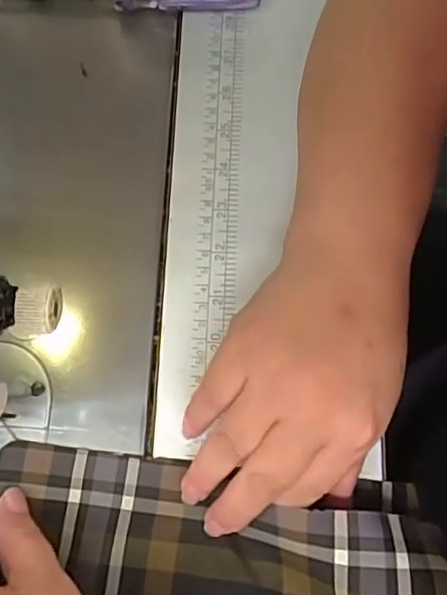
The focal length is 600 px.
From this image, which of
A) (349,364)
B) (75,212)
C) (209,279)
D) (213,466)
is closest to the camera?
(349,364)

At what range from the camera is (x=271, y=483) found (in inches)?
10.85

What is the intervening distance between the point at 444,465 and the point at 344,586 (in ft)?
0.747

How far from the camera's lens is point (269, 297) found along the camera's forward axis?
0.903ft

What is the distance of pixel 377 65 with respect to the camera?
1.013 ft

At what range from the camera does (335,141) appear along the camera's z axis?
308 millimetres

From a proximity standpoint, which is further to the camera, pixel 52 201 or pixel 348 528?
pixel 52 201

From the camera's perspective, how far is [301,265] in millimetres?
284

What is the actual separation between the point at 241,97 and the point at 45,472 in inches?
9.38

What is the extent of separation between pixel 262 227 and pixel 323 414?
0.122m

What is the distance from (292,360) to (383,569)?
0.339 feet

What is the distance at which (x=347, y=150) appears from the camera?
12.11 inches

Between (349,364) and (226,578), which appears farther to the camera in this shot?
(226,578)

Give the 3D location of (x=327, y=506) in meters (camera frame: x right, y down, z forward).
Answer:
(0.047, 0.094, 0.286)

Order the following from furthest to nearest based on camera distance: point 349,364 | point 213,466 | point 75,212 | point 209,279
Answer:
point 75,212
point 209,279
point 213,466
point 349,364

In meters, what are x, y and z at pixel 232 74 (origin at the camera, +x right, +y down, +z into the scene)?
(0.005, -0.138, 0.360)

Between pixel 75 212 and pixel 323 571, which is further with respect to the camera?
pixel 75 212

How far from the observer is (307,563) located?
292mm

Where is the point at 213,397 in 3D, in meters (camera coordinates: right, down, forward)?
(-0.005, 0.045, 0.283)

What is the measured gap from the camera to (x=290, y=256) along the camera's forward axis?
0.286 metres

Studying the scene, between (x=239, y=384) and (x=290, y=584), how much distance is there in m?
0.103

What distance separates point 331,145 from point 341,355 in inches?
4.42

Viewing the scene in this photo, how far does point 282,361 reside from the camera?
0.261 meters
